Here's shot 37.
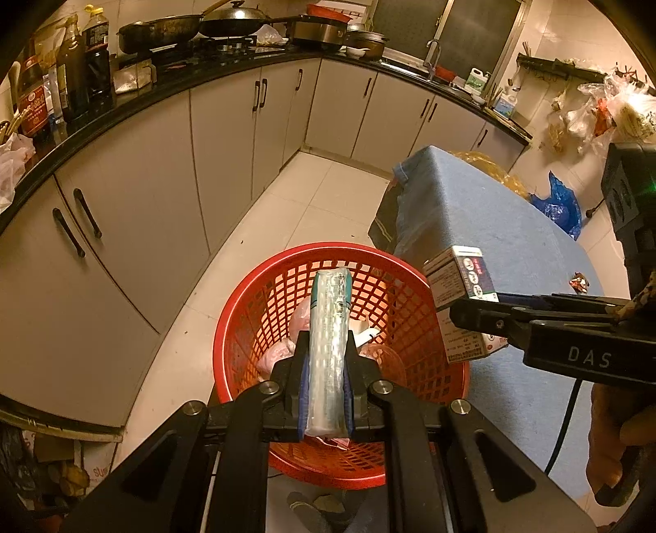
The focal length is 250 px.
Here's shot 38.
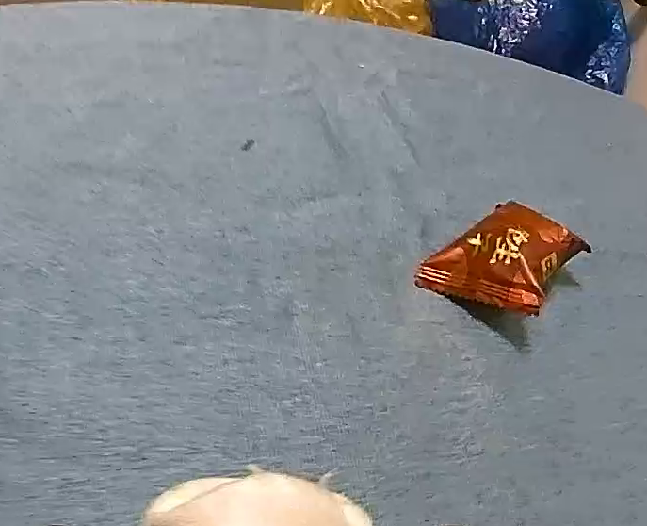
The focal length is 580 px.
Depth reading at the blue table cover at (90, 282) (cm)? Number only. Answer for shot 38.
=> 19.6
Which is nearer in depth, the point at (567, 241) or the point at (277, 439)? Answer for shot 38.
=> point at (277, 439)
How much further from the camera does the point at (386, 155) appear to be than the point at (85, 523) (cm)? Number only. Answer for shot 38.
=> 16.0
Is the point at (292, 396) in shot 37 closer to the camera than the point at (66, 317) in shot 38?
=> yes
